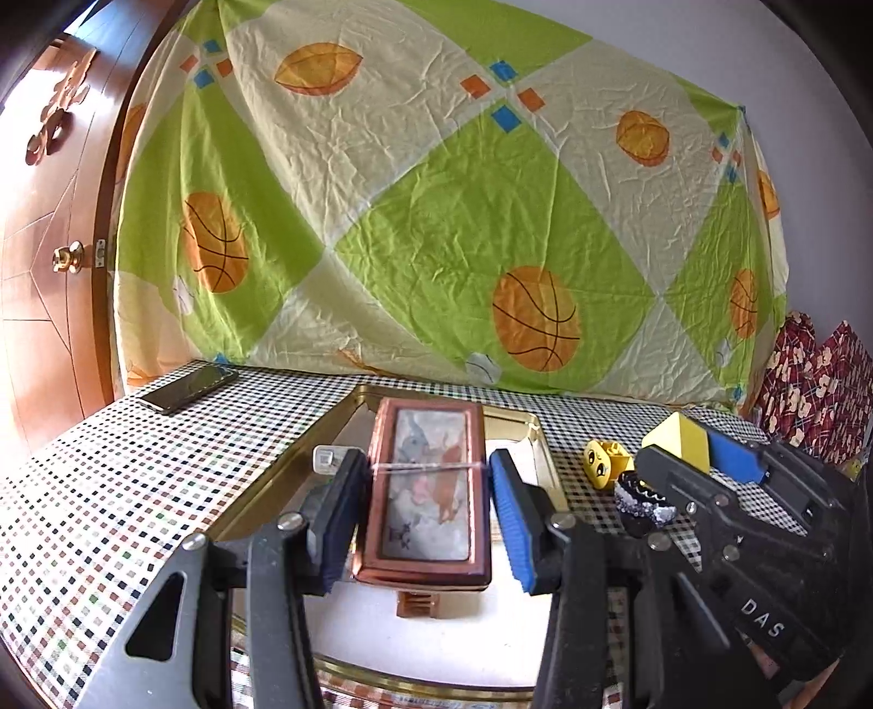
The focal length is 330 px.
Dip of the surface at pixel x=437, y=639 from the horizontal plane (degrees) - 0°
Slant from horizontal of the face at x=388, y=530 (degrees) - 30°
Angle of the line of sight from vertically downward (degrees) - 77°
